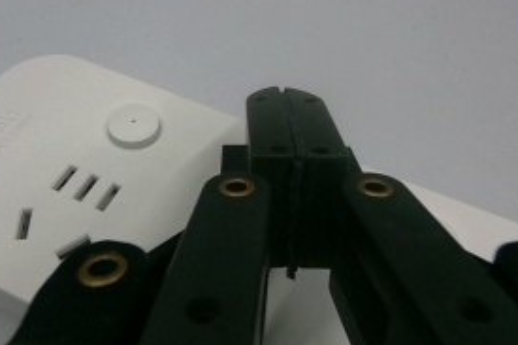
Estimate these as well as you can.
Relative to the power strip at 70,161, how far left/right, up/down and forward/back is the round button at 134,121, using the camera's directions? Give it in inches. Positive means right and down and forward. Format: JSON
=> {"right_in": 0.6, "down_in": -0.4, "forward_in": 0.3}
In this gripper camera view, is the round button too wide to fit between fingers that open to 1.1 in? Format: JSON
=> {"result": false}
